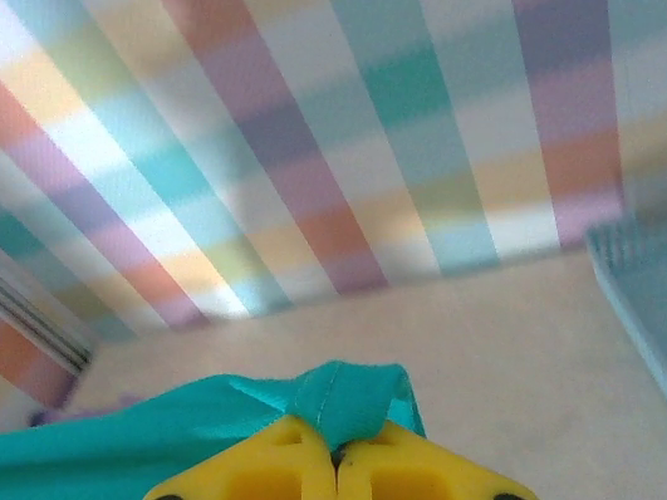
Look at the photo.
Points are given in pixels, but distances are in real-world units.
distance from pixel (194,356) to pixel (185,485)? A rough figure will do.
about 33 inches

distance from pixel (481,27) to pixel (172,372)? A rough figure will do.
about 28 inches

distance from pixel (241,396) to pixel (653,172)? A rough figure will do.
about 26 inches

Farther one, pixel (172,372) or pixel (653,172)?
pixel (172,372)

